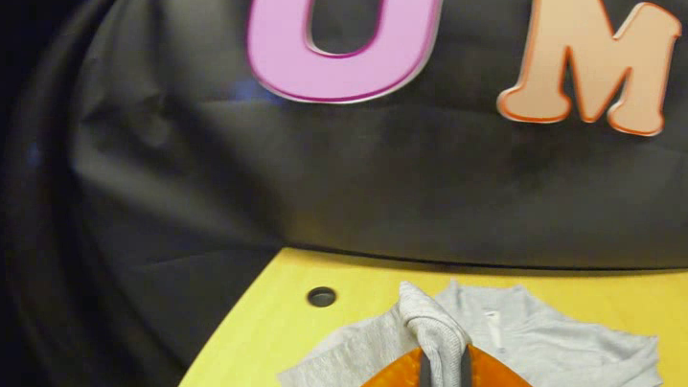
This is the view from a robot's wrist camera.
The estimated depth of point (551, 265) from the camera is 46.3 centimeters.
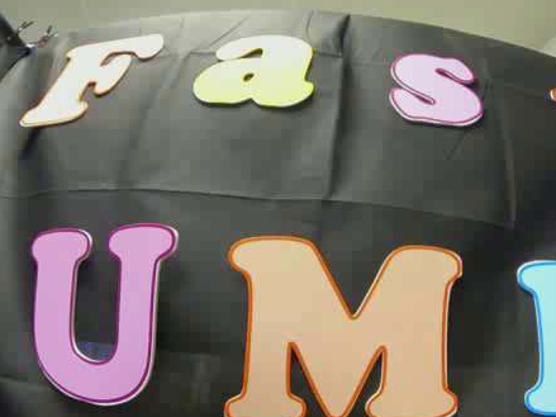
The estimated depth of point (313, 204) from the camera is 67.6 centimeters.
